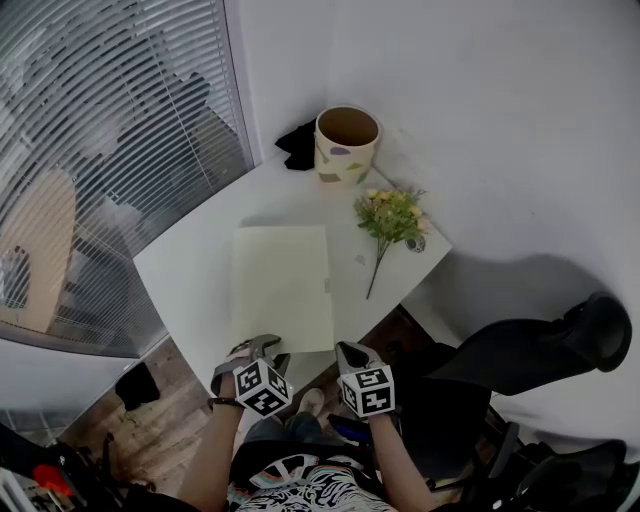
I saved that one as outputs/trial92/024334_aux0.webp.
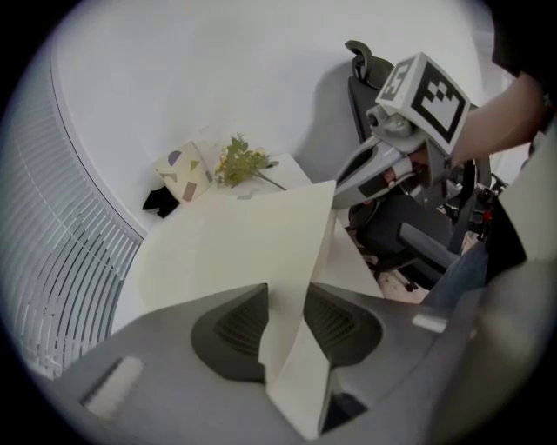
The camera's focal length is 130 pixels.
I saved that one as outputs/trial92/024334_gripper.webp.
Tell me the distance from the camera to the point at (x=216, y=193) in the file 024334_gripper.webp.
41.1cm

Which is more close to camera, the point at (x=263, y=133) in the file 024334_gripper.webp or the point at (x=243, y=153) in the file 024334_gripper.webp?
the point at (x=243, y=153) in the file 024334_gripper.webp

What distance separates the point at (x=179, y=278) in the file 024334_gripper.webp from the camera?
19.6cm

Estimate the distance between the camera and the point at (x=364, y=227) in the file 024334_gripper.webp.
46.8cm

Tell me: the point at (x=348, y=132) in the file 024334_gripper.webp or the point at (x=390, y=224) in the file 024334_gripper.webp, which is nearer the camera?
the point at (x=390, y=224) in the file 024334_gripper.webp

